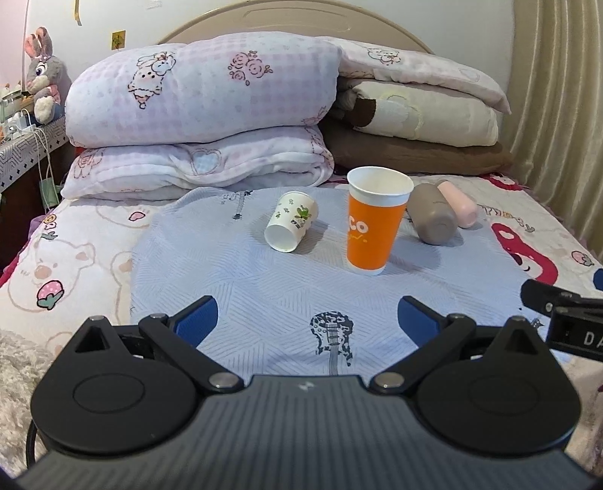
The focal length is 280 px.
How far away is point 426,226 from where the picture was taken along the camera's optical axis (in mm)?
423

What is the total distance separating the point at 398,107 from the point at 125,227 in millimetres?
680

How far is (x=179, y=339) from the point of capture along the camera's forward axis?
0.080 meters

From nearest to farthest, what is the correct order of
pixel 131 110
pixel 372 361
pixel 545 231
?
pixel 372 361
pixel 131 110
pixel 545 231

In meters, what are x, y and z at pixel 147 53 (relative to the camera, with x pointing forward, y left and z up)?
(0.453, 0.349, 0.426)

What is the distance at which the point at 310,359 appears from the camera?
0.280 metres

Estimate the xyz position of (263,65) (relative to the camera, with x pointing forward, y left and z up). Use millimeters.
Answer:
(449, 73, 338)

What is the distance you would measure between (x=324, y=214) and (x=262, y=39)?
396 mm

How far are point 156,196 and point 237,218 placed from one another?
23.0 cm

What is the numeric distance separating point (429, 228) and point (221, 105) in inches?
17.18

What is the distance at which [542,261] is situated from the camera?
445mm

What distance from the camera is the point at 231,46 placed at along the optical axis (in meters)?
0.447

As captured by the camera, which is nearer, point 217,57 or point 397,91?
point 217,57

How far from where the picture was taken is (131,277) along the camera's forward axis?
35.8 cm

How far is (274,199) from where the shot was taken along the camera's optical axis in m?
0.538

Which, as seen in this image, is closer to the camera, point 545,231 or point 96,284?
point 96,284

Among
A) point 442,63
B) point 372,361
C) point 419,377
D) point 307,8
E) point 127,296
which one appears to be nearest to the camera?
point 419,377

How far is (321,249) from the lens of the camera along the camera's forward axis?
1.418 feet

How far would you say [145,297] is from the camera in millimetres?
327

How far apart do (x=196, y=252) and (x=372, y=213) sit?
0.878 ft

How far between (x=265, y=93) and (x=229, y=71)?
85 millimetres

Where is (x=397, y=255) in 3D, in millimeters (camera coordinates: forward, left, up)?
(420, -148, -16)

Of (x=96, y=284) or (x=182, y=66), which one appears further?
(x=182, y=66)
